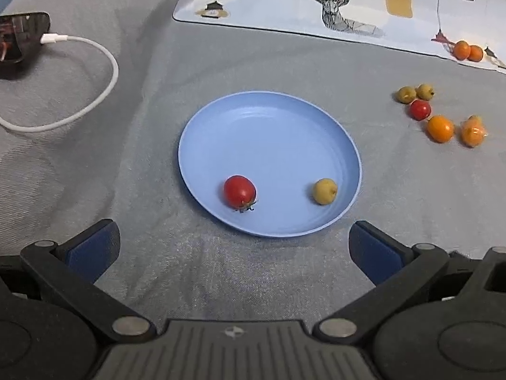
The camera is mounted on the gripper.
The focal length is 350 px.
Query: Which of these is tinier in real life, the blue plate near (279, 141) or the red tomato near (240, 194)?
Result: The red tomato
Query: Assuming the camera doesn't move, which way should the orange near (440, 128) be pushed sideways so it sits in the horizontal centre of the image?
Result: Left
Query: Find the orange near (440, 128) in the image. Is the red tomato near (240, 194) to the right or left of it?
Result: Left
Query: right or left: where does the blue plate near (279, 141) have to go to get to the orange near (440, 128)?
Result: Right
